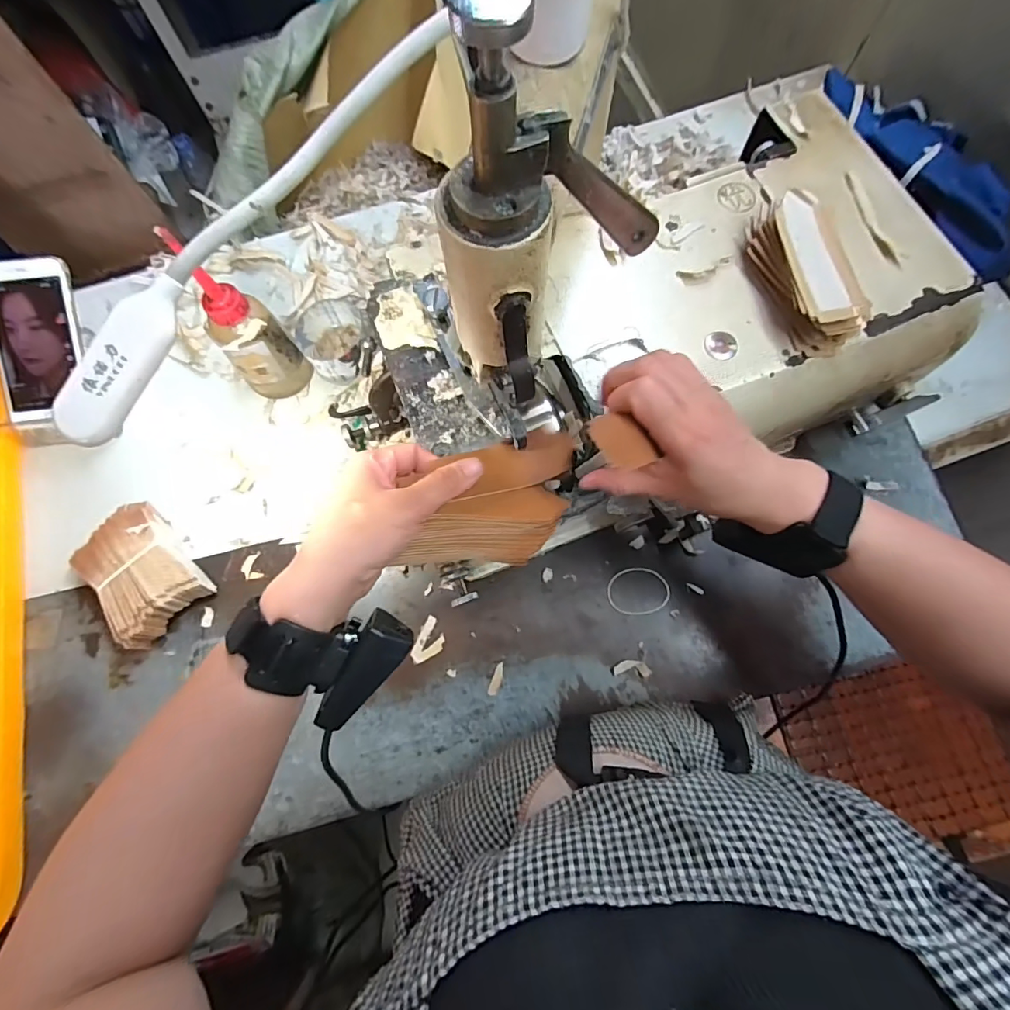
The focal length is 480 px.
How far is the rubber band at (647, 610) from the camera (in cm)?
45.4
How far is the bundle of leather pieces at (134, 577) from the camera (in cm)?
43.6
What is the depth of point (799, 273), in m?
0.341
